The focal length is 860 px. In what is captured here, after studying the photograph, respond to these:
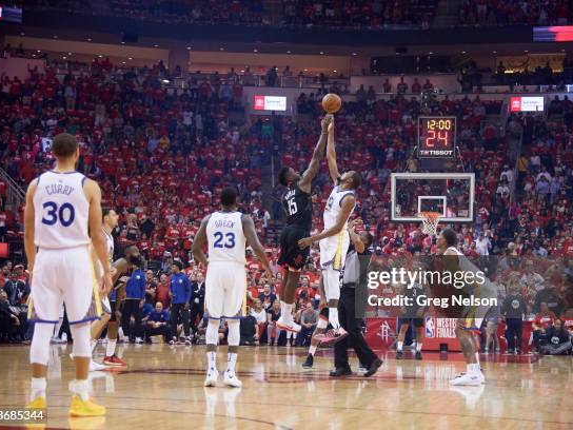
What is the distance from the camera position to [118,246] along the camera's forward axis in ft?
73.1

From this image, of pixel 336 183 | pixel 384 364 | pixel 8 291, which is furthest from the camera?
pixel 8 291

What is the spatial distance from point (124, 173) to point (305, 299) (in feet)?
36.9

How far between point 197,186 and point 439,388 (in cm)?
2034

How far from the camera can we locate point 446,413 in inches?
330

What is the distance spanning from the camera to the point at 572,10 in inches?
1440

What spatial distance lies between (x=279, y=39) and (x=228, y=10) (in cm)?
264

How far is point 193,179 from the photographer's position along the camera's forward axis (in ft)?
101

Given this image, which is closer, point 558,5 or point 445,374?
point 445,374

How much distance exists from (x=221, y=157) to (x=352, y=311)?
67.6 ft

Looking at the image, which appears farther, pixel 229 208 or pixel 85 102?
pixel 85 102

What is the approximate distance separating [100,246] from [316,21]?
32.9 metres

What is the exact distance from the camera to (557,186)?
98.1 feet

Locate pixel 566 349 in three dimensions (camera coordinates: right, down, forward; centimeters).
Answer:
(618, 297, 1891)

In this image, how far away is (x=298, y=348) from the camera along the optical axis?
60.8ft

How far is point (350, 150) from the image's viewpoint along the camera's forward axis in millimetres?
33566

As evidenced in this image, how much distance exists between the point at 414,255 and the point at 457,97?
1640cm

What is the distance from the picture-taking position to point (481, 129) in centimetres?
3444

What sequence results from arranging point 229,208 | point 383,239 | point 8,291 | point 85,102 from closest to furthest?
point 229,208 → point 8,291 → point 383,239 → point 85,102

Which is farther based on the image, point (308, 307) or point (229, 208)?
point (308, 307)

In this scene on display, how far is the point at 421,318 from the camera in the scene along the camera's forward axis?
16.6 metres

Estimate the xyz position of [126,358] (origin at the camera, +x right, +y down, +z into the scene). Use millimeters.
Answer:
(-2644, 2382, 14276)

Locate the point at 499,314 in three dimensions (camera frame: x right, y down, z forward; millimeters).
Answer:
(4761, 2222, 19131)
